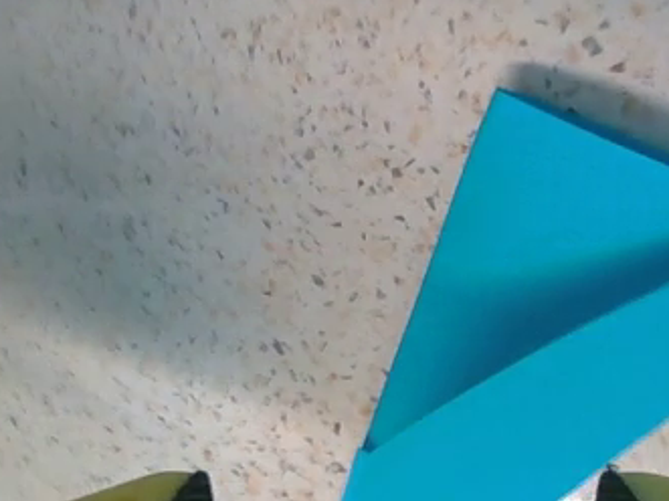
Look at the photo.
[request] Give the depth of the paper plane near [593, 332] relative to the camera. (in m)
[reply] 0.166 m
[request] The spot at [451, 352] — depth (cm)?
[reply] 19.3 cm
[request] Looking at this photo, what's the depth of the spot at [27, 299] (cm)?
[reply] 31.6 cm
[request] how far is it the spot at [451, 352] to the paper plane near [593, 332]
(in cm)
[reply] 3.8 cm
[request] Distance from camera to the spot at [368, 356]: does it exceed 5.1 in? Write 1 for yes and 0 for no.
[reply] 1
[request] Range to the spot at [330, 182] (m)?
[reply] 0.216 m
